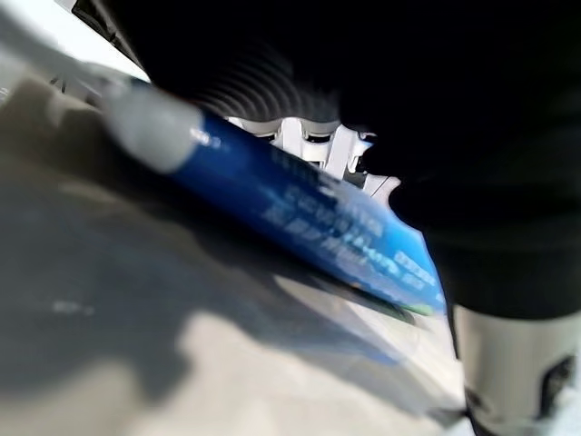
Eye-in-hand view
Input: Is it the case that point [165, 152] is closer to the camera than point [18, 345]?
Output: no
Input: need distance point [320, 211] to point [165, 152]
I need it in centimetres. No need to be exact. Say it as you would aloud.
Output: five centimetres
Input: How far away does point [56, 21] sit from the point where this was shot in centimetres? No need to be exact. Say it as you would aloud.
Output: fourteen centimetres
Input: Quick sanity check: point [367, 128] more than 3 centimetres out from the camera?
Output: yes
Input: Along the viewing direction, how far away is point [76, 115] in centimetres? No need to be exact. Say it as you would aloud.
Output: eight centimetres
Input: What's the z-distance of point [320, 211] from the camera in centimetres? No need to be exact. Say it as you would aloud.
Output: eight centimetres
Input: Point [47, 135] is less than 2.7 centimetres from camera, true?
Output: no
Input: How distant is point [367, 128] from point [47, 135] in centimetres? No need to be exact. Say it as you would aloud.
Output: seven centimetres
